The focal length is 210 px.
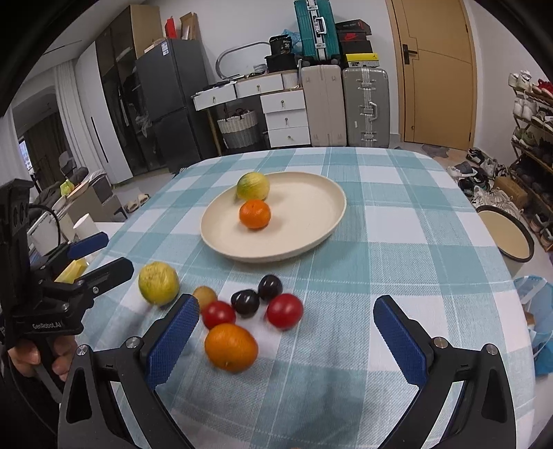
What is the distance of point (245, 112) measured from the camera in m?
1.798

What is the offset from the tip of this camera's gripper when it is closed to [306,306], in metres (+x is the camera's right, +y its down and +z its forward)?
(0.019, 0.031, 0.076)

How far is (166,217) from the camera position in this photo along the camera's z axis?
1.300 feet

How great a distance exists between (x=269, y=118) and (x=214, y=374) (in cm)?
192.7

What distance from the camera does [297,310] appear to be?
0.587 feet

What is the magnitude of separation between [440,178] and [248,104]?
2063 millimetres

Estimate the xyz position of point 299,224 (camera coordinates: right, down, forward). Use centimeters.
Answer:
(1.8, -2.0, 29.8)

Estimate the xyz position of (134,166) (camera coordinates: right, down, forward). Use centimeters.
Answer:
(-223.6, -105.9, 240.4)

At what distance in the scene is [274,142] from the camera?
1.825 meters

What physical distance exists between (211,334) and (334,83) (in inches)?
71.78

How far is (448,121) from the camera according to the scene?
158.8cm

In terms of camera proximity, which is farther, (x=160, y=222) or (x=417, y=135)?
(x=417, y=135)

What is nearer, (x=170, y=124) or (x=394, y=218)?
(x=394, y=218)

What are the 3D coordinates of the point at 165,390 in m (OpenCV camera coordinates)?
(-0.121, 0.152, 0.144)

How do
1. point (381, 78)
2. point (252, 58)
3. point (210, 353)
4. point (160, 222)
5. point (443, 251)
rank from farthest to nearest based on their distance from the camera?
point (252, 58) > point (381, 78) > point (160, 222) > point (443, 251) > point (210, 353)

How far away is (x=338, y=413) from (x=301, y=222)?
9.50 inches

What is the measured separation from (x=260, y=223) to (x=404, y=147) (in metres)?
2.145

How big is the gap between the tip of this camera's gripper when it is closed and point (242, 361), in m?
0.072

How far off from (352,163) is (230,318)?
410mm

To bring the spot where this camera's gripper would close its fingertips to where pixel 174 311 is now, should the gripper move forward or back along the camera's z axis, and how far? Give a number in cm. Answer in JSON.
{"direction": "back", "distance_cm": 4.1}

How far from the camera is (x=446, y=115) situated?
155.4 centimetres

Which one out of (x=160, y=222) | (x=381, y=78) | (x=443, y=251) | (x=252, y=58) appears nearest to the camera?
(x=443, y=251)

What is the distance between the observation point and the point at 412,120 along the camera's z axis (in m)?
1.741

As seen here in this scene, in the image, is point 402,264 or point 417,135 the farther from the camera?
point 417,135

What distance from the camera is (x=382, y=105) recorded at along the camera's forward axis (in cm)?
134.0

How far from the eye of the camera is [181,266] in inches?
10.92

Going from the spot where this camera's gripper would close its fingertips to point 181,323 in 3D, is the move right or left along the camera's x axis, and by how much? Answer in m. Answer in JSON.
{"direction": "left", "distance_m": 0.052}
